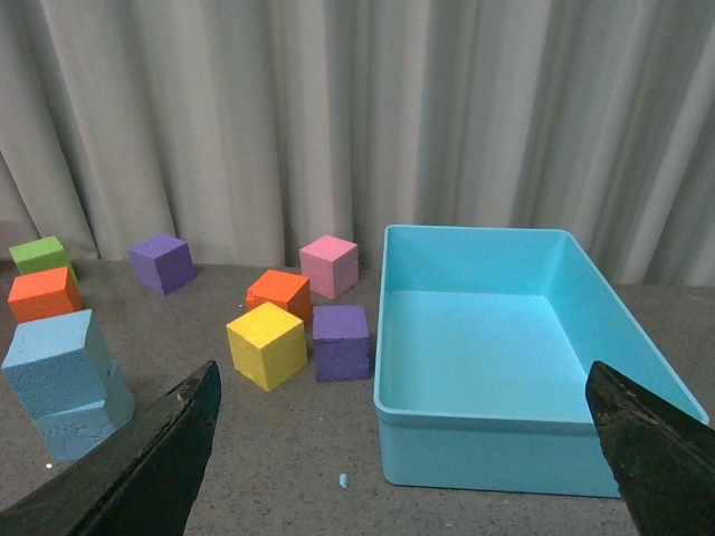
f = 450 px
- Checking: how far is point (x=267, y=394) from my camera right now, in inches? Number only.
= 18.6
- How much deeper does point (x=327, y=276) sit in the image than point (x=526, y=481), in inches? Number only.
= 10.6
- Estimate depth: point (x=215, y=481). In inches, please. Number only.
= 15.2
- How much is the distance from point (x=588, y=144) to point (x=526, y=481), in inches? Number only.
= 18.5
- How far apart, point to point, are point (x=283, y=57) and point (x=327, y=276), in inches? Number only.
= 11.9
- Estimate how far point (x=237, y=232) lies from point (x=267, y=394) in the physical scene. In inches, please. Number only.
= 12.2
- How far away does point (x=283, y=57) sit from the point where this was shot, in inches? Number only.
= 23.4
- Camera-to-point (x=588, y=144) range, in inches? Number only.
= 24.2
